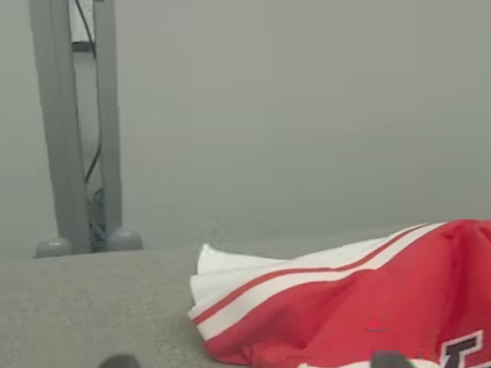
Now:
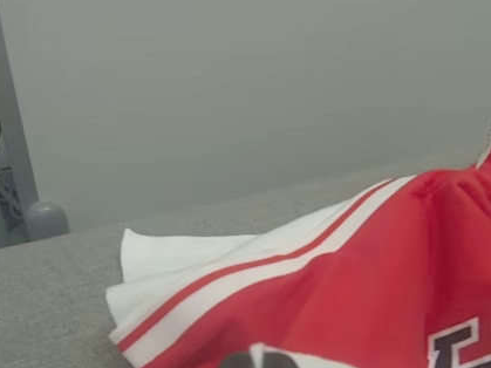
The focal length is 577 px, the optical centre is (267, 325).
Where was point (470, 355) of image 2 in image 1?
[474, 361]
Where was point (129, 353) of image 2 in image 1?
[202, 326]
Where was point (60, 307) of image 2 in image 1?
[147, 295]
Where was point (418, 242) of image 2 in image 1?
[442, 268]
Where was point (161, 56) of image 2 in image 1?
[246, 117]
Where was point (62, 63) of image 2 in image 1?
[163, 114]
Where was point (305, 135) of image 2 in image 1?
[365, 198]
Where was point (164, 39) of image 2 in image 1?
[251, 102]
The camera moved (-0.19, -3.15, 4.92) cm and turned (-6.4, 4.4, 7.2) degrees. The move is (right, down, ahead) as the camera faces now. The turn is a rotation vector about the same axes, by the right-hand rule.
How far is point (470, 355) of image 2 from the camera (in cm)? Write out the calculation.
In image 1: (474, 361)
Lens distortion: small
Without the rotation = (474, 361) rotated by (6.4, -4.4, -7.2) degrees = (424, 274)
Shift in y = 274 - 355 = -81 px
Pixels from centre = 274 - 325 = -51 px
Depth = (focal length · move down - pixels from centre · move ahead) / shift = (577 · (-3.15) - (-51) · 4.92) / (-81) = (-1817.55 - (-250.92)) / (-81) = -1566.63 / (-81) = 19.3 cm
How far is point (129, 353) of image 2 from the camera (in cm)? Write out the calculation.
In image 1: (202, 326)
Lens distortion: small
Without the rotation = (202, 326) rotated by (6.4, -4.4, -7.2) degrees = (153, 272)
Shift in y = 272 - 353 = -81 px
Pixels from centre = 272 - 325 = -53 px
Depth = (focal length · move down - pixels from centre · move ahead) / shift = (577 · (-3.15) - (-53) · 4.92) / (-81) = (-1817.55 - (-260.76)) / (-81) = -1556.79 / (-81) = 19.2 cm
